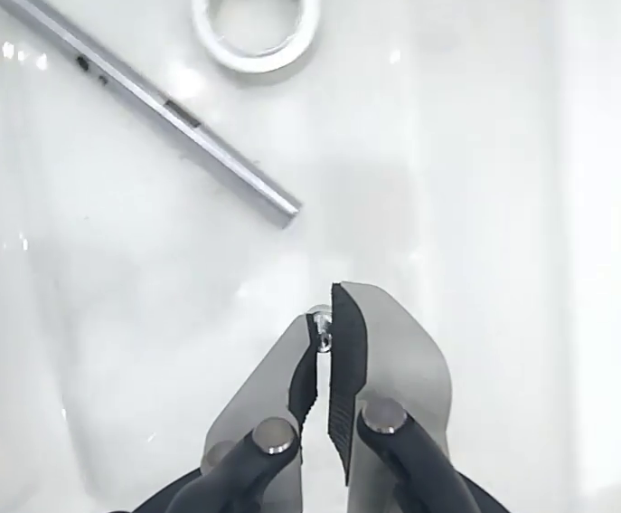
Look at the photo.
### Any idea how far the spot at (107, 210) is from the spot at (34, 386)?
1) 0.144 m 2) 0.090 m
2

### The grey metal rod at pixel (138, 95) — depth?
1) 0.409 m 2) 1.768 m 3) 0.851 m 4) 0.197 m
4

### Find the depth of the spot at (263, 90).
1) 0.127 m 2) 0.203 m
2

